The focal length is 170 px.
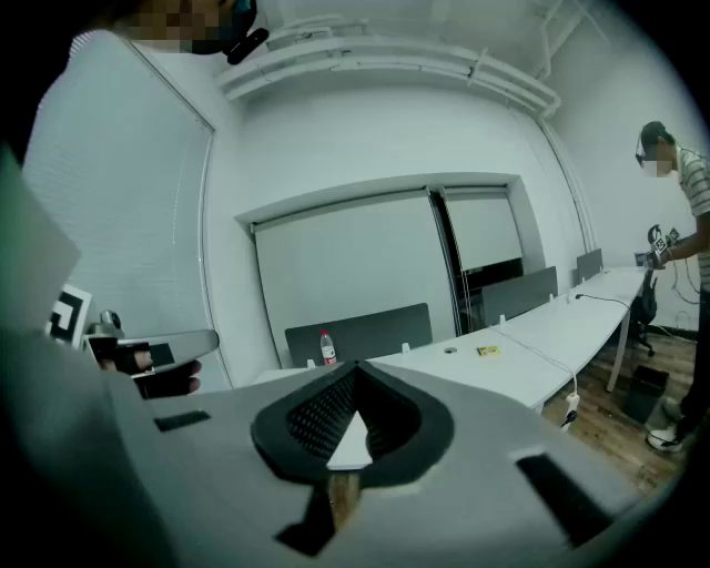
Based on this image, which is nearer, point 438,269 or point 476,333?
point 476,333

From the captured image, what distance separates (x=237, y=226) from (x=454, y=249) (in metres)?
1.48

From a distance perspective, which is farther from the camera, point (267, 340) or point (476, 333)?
point (267, 340)

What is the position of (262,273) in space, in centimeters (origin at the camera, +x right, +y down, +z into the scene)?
(-63.6, -4.3, 104.7)

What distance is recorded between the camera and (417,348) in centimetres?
84.8

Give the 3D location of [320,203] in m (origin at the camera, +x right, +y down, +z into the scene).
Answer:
(-0.236, -0.498, 1.023)

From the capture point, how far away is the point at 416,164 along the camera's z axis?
876 mm

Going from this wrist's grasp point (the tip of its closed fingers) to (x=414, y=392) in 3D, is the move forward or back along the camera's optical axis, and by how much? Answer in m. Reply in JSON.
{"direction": "back", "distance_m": 0.040}

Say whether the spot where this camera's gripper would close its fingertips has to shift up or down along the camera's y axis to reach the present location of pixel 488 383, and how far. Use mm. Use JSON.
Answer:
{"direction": "down", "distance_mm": 304}

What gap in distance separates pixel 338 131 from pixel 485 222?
123.7 centimetres

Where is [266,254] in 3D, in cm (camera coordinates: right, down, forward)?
(-60.4, -17.1, 104.6)

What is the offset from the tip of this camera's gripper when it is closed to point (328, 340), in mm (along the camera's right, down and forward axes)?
(-130, 250, 702)

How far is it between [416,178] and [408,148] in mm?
215

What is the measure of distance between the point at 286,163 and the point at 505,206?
168.5cm

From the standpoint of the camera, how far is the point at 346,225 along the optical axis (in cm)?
103.0

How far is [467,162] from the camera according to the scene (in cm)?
86.9

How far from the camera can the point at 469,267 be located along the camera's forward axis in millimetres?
1057

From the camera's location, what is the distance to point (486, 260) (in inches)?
41.44

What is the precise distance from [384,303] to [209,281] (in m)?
0.98

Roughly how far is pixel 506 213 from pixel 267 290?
6.302ft

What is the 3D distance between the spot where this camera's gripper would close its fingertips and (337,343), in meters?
0.81

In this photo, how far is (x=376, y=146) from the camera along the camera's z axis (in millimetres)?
885

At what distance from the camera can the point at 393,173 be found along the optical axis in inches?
34.60

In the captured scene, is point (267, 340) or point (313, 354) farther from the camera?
point (267, 340)

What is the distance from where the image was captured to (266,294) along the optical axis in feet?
3.43
